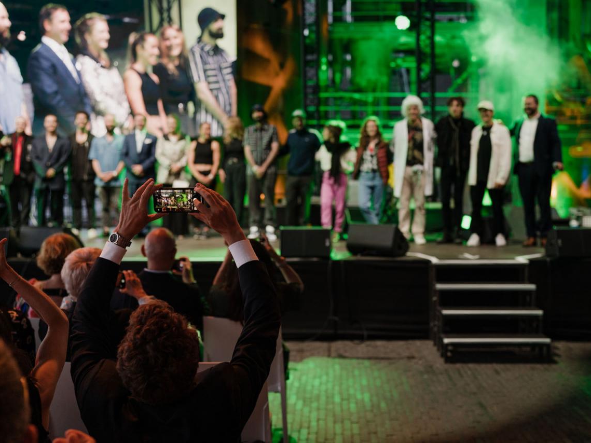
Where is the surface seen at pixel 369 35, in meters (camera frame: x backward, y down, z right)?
(-14.72, -3.97, 1.58)

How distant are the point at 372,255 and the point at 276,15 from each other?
649 centimetres

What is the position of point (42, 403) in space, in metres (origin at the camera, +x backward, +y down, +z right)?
(-1.74, 0.46, -0.64)

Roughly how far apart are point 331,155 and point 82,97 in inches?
175

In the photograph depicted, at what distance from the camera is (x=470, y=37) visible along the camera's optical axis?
1334 centimetres

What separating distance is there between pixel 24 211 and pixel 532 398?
6.25 metres

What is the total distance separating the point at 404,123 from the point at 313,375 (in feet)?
11.3

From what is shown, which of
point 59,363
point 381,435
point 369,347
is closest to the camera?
point 59,363

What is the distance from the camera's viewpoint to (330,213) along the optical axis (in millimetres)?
8307

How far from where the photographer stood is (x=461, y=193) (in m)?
7.73

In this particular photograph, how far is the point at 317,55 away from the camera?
10697 mm

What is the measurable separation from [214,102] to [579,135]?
20.9ft

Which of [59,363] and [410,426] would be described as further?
[410,426]

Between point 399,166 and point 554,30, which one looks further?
point 554,30

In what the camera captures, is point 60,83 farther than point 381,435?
Yes

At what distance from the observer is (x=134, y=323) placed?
5.54ft

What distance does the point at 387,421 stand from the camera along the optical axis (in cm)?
424

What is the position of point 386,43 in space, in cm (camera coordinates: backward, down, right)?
(-1483, -380, 194)

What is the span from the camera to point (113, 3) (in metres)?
10.6

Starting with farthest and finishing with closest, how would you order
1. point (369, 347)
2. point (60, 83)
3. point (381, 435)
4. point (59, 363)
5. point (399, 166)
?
point (60, 83) → point (399, 166) → point (369, 347) → point (381, 435) → point (59, 363)

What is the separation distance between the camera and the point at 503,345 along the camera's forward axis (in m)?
5.63

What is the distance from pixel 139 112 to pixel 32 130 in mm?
1677

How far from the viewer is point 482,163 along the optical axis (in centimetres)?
748
